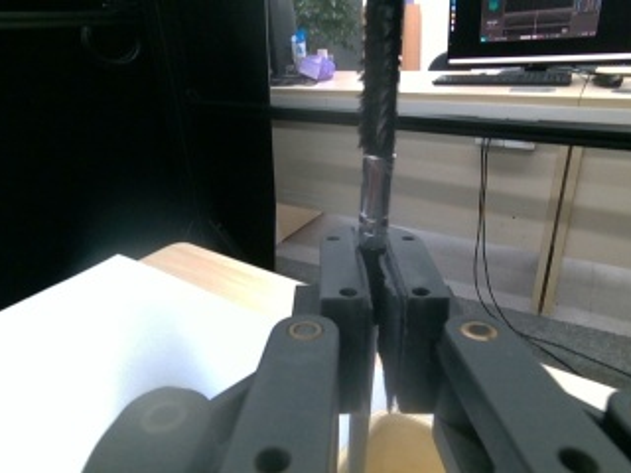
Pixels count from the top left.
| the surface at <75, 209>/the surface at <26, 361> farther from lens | The surface at <75, 209> |
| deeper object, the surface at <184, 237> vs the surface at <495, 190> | The surface at <184, 237> |
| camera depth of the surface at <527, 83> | 131 cm |
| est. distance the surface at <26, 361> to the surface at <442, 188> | 128 cm |
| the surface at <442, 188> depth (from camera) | 145 cm |
